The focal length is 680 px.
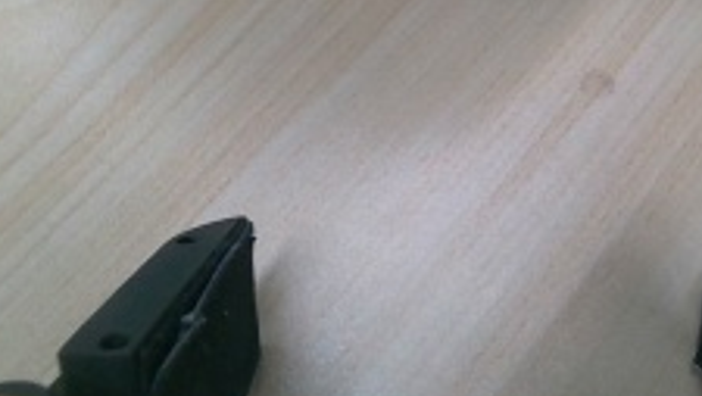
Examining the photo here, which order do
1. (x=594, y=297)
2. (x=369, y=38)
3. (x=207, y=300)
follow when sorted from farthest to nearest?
(x=369, y=38) → (x=594, y=297) → (x=207, y=300)

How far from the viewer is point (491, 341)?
104mm

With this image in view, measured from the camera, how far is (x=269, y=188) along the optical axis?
11.8 centimetres

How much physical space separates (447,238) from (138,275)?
5.2 cm

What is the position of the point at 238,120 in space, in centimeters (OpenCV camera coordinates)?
(-2.0, -1.4, 12.4)

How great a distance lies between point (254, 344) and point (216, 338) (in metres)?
0.025

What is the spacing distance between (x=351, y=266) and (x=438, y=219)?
1.7 centimetres

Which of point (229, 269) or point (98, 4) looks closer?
point (229, 269)

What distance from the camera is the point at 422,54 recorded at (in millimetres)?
127

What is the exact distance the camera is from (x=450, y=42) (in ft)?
0.417

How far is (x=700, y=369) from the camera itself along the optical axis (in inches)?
3.92

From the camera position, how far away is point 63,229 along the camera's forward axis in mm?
117

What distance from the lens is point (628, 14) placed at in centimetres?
12.7

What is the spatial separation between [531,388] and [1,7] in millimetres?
121

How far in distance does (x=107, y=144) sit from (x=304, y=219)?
38 millimetres

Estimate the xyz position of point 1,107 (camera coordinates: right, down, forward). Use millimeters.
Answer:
(-62, -16, 128)

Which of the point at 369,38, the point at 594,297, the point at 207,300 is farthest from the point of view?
the point at 369,38

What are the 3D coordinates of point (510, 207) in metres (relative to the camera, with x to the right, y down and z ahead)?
(0.027, 0.002, 0.113)

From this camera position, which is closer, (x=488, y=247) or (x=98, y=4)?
(x=488, y=247)

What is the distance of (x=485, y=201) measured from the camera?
0.114m

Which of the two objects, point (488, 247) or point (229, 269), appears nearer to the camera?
point (229, 269)

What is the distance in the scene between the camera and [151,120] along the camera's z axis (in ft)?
0.410

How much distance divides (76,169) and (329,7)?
0.055 metres
